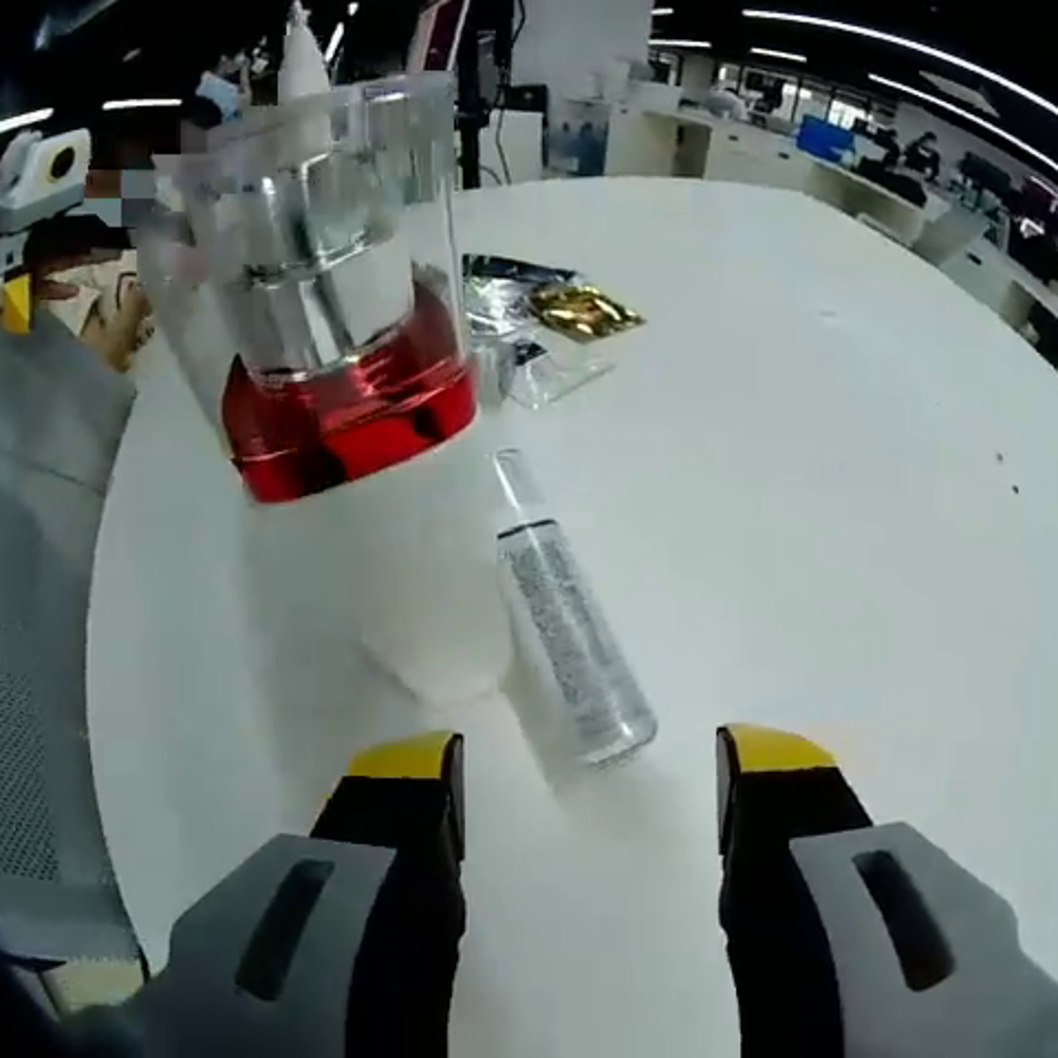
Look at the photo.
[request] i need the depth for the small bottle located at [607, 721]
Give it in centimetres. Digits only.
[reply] 12.9
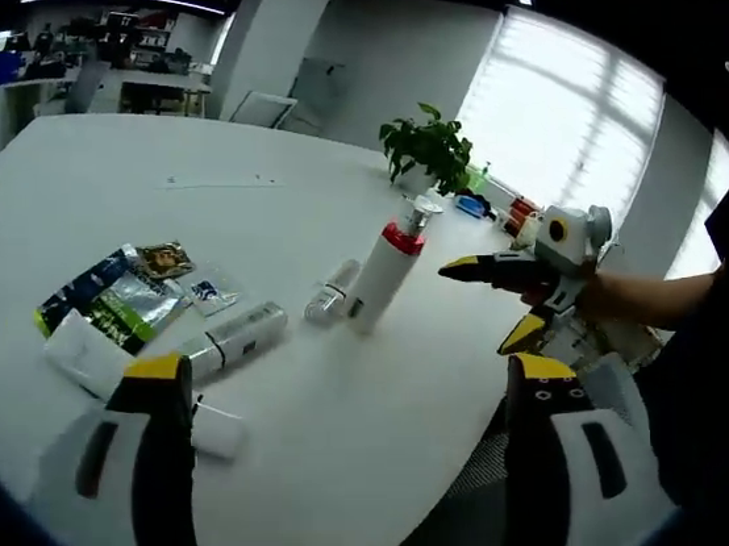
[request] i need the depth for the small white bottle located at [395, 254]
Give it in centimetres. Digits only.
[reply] 26.3
